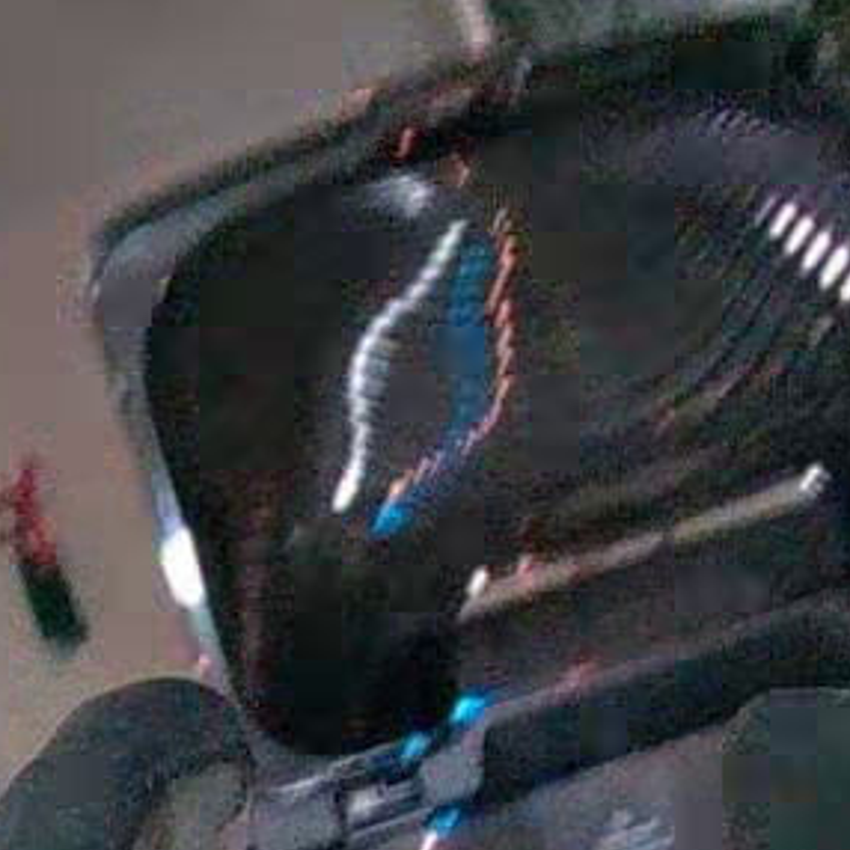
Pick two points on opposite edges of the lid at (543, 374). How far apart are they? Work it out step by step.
True size ≈ 31.5 cm
Edge pixels: (445, 71), (634, 653)
Size in pixels = √((634 - 445)² + (653 - 71)²) = 612 px
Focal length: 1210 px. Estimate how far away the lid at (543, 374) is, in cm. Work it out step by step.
Distance from the camera = focal length × true size / size in pixels = 1210 × 31.5 / 612 = 62.3 cm
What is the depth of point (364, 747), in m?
0.629
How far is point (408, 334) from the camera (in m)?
0.606
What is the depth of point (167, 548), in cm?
63.7
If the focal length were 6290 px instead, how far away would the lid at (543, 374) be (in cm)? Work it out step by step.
Distance from the camera = focal length × true size / size in pixels = 6290 × 31.5 / 612 = 323.8 cm
